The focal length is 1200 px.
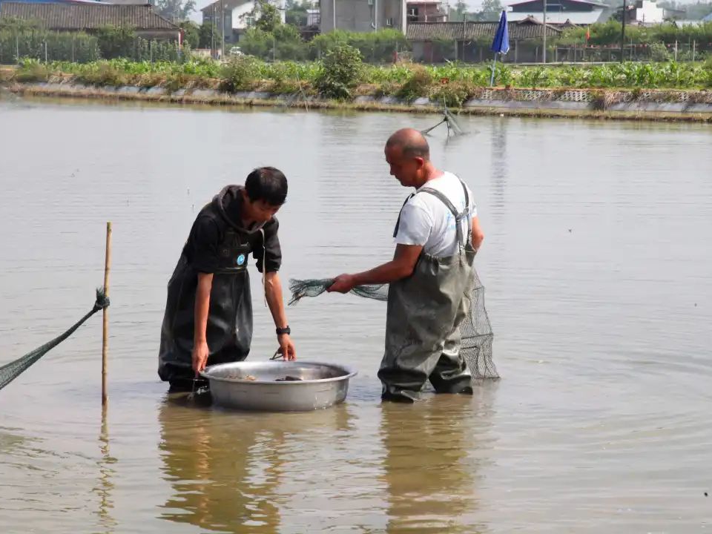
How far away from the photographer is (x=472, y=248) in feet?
20.6

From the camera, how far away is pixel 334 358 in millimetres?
7874

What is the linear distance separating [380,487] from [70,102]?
40908 millimetres

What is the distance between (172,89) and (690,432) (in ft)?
139

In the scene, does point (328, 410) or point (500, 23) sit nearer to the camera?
point (328, 410)

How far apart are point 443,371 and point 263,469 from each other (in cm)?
145

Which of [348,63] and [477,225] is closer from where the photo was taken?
[477,225]

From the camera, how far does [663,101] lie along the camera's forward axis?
36.1 metres

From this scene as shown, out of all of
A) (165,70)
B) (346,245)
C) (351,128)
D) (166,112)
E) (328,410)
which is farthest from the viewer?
(165,70)

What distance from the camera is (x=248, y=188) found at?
5.64 meters

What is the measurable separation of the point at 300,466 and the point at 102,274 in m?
5.08

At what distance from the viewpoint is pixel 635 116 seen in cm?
3465

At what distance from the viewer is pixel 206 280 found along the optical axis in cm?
589

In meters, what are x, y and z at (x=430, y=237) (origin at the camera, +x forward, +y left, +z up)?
(5.96, -0.37, 0.15)

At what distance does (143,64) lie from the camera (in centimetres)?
5562

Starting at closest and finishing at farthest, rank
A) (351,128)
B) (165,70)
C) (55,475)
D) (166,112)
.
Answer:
(55,475) → (351,128) → (166,112) → (165,70)

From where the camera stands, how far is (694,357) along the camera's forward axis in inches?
310

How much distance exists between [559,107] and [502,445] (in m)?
32.6

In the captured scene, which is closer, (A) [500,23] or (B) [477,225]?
(B) [477,225]

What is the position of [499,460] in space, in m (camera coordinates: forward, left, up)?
(5.71, -0.68, -0.92)

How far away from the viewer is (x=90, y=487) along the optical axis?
5199mm

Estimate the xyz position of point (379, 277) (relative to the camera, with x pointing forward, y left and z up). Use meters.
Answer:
(5.96, -0.12, -0.05)

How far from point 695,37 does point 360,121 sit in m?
42.1
